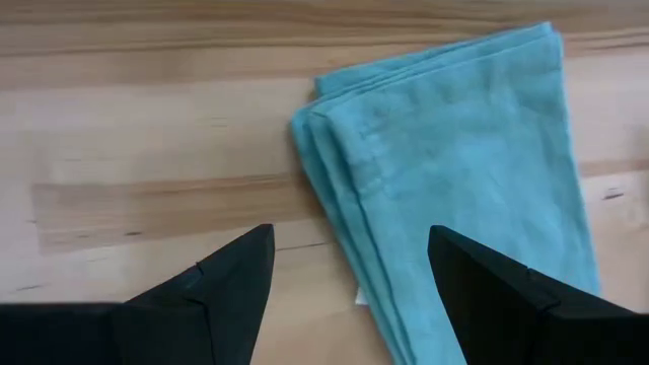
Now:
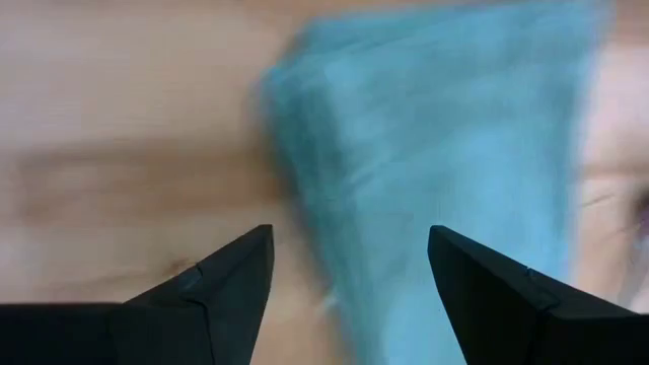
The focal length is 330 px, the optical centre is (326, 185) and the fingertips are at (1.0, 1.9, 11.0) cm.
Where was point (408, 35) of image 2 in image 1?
[401, 72]
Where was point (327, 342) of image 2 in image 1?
[362, 341]
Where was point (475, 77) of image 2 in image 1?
[463, 100]
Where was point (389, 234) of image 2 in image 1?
[406, 240]
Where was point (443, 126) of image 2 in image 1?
[442, 140]
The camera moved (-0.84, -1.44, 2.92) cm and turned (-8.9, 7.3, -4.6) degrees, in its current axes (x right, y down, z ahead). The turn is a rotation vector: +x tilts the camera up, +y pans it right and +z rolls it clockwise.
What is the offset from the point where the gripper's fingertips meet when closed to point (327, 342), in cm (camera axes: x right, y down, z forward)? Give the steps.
Same point in image 1: (362, 341)
Lens distortion: small
With the camera's turn undone = (362, 341) rotated by (8.9, -7.3, 4.6) degrees = (309, 282)
Shift in y = 282 − 342 = -60 px
Pixels from centre = 282 − 185 = 97 px
Depth = (focal length × move down − pixels from centre × move ahead) ÷ shift = (330 × (-1.44) − 97 × 2.92) ÷ (-60) = (-475.2 − 283.24) ÷ (-60) = -758.44 ÷ (-60) = 12.6 cm
Right of the camera = (x − centre x) × depth ÷ focal length = (327 − 326) × 12.6 ÷ 330 = 0.0 cm
Down from the camera = (y − centre y) × depth ÷ focal length = (342 − 185) × 12.6 ÷ 330 = 6.0 cm
Offset = (right, down, depth) − fingertips = (0.0, 6.0, 12.6) − (1.0, 1.9, 11.0) = (-1.0, 4.1, 1.6) cm
Between the fingers? no
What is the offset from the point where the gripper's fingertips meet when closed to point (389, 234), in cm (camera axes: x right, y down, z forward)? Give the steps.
Same point in image 1: (406, 240)
Lens distortion: small
With the camera's turn undone = (406, 240) rotated by (8.9, -7.3, 4.6) degrees = (359, 192)
Shift in y = 192 − 234 = -42 px
Pixels from centre = 192 − 185 = 7 px
Depth = (focal length × move down − pixels from centre × move ahead) ÷ shift = (330 × (-1.44) − 7 × 2.92) ÷ (-42) = (-475.2 − 20.44) ÷ (-42) = -495.64 ÷ (-42) = 11.8 cm
Right of the camera = (x − centre x) × depth ÷ focal length = (389 − 326) × 11.8 ÷ 330 = 2.3 cm
Down from the camera = (y − centre y) × depth ÷ focal length = (234 − 185) × 11.8 ÷ 330 = 1.8 cm
Offset = (right, down, depth) − fingertips = (2.3, 1.8, 11.8) − (1.0, 1.9, 11.0) = (1.3, -0.1, 0.8) cm
Between the fingers? maybe
